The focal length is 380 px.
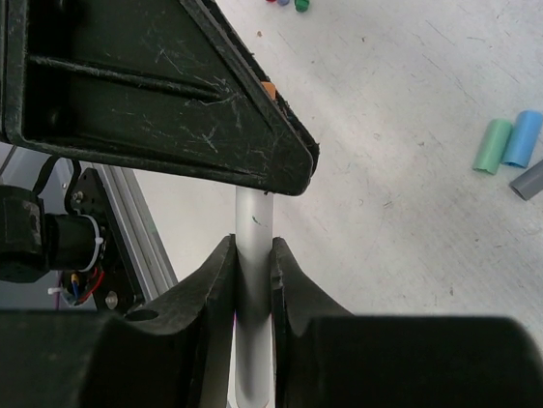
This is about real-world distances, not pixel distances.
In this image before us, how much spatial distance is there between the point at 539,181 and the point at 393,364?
216 millimetres

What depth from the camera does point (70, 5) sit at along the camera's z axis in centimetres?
10.2

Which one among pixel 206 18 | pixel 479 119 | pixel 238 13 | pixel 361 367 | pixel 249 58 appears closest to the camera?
pixel 361 367

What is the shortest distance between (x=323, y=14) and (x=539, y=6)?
149 mm

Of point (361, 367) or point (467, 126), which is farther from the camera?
point (467, 126)

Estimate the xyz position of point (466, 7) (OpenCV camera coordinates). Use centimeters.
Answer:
(12.6, -12.7, 24.1)

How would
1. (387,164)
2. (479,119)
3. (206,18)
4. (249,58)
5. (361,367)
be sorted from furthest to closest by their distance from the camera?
(387,164), (479,119), (249,58), (206,18), (361,367)

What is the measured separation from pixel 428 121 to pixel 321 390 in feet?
0.806

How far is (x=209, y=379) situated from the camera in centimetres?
7.5

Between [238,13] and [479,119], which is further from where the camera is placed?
[238,13]

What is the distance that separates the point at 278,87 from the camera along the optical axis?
324 mm

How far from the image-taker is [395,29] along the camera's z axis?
0.268m

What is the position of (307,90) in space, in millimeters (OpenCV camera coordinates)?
(29, -92, 306)

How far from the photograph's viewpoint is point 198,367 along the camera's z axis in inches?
2.55

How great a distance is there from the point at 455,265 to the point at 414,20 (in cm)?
16.8

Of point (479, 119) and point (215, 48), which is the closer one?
point (215, 48)

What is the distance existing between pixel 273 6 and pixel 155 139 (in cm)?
28.1

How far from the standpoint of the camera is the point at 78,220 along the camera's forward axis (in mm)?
418

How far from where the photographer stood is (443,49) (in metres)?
0.246

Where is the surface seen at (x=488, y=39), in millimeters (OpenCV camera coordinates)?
(134, -102, 231)

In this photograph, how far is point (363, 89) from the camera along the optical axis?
0.277m

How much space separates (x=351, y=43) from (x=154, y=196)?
24.9cm

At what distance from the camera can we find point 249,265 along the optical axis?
131 millimetres
